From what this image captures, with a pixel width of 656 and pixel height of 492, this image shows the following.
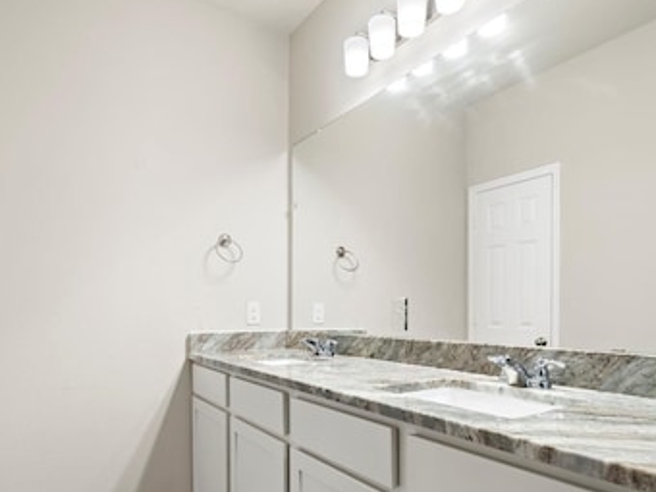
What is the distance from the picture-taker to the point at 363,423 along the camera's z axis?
1.10m

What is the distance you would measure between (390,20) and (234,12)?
3.18ft

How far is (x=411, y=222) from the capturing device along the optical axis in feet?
6.25

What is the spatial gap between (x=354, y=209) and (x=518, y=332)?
1.04 meters

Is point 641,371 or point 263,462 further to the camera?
point 263,462

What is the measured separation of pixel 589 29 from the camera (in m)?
1.36

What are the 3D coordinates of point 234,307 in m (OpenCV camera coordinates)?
(-0.46, 0.32, 2.40)

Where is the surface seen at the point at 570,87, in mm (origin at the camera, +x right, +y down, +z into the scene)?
(670, -423, 1379)

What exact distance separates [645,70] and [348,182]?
4.23ft

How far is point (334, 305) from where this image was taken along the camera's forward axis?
2.30m

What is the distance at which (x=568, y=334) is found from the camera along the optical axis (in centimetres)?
129

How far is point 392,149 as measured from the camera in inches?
80.9

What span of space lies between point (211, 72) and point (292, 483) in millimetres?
1961

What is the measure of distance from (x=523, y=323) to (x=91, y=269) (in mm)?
1725

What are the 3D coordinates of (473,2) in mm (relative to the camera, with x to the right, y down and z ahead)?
(478, -773, 1673)

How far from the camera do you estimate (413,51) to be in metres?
1.93

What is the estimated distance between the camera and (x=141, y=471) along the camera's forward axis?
208cm

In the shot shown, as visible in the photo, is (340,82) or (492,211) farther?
(340,82)

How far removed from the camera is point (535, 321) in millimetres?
1384

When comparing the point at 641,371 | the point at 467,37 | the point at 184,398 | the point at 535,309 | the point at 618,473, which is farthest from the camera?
the point at 184,398

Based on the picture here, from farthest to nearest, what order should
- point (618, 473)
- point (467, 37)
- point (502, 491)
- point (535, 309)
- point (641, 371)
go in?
point (467, 37) > point (535, 309) > point (641, 371) > point (502, 491) > point (618, 473)

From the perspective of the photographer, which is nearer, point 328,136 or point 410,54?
point 410,54

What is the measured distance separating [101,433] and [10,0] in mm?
1772
